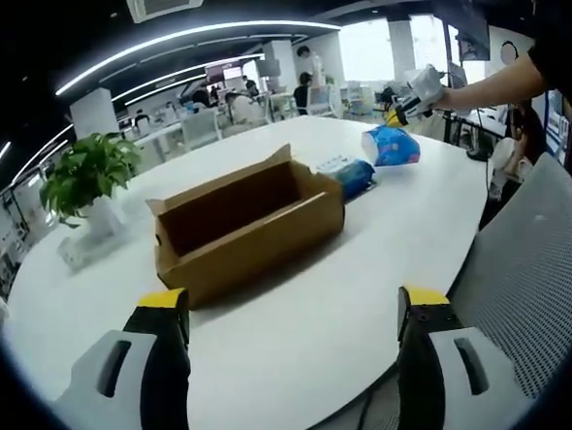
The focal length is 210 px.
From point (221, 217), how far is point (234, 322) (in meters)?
0.203

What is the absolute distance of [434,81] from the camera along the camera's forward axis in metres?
0.252

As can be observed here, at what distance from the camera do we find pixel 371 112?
425.2cm

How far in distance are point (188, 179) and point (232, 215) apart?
1.313 ft

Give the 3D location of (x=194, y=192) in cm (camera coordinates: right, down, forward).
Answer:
(-23.0, -5.4, 47.8)

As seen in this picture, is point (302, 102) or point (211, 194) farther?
point (302, 102)

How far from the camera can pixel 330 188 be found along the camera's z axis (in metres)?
0.329

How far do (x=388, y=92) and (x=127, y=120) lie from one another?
703.3 cm

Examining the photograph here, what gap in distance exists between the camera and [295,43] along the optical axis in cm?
496.8

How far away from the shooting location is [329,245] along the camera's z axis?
32.9 centimetres

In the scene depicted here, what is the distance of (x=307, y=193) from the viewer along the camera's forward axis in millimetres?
405

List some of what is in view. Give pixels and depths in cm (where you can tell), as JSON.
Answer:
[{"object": "round white table", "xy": [290, 336], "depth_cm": 21.8}, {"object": "grey mesh chair", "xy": [537, 268]}, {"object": "open cardboard shoe box", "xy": [246, 224]}, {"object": "potted plant", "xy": [88, 176]}, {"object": "blue plastic bag", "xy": [393, 145], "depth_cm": 40.5}]

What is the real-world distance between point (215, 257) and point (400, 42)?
5726 millimetres

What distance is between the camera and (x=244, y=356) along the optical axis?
0.201 meters

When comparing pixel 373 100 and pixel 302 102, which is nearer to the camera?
pixel 302 102

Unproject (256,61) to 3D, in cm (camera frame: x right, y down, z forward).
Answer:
(-56.9, -285.2, 304.4)

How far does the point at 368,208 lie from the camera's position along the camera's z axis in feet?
1.261

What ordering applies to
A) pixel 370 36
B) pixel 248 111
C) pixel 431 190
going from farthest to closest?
pixel 370 36
pixel 248 111
pixel 431 190
